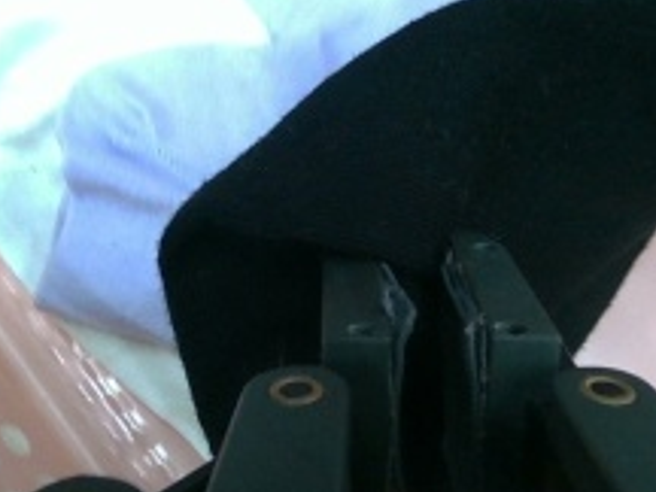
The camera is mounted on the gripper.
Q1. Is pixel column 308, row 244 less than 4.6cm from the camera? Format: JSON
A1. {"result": false}

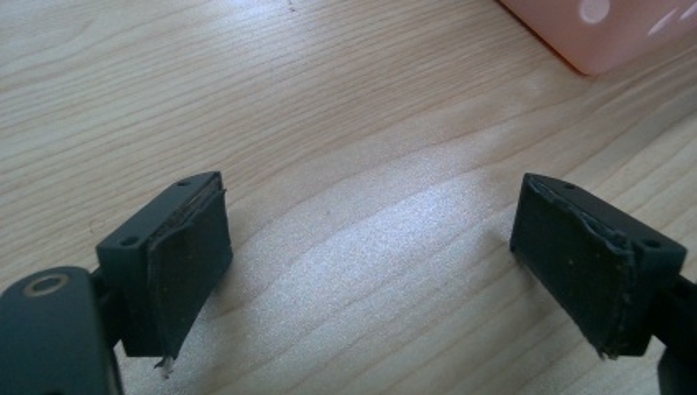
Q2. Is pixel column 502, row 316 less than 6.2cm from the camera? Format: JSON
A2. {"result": false}

